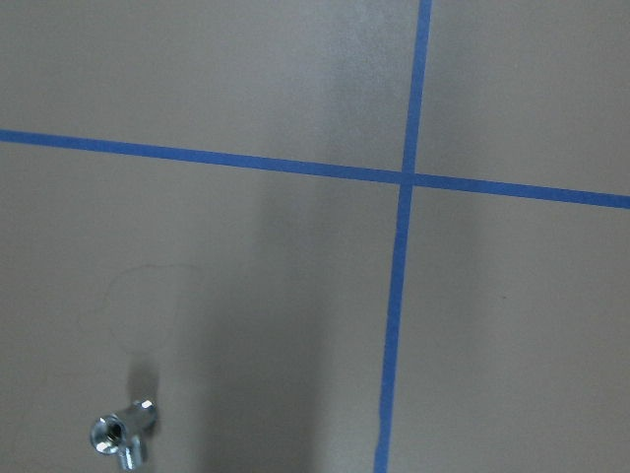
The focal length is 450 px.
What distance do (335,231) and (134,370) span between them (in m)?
0.192

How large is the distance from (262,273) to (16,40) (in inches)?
11.91

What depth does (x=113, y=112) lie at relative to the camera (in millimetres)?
385

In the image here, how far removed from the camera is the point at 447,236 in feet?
1.167

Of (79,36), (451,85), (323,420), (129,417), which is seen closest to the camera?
(129,417)

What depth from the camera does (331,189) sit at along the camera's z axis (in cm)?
36.6

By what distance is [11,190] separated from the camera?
0.382 metres

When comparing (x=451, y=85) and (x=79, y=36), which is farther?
(x=79, y=36)

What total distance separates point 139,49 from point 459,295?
336mm

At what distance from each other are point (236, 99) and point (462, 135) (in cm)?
18.7

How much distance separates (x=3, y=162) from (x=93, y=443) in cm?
25.0

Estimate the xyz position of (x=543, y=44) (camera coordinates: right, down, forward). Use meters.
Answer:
(0.187, -0.155, 0.370)

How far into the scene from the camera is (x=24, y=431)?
35.7 cm

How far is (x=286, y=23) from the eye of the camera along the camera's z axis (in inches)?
15.17

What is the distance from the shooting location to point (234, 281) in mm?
361

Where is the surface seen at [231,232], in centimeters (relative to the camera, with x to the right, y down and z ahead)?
(-6.7, -0.2, 36.6)

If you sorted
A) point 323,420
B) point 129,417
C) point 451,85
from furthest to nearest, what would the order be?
point 451,85
point 323,420
point 129,417

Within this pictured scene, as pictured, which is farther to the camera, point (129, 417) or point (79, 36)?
point (79, 36)

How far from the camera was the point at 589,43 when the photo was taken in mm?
368

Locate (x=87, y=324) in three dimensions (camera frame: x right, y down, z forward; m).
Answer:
(-0.183, 0.072, 0.364)

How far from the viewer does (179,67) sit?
0.386m

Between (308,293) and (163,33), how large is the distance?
255 millimetres

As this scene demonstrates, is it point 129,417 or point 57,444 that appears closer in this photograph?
point 129,417
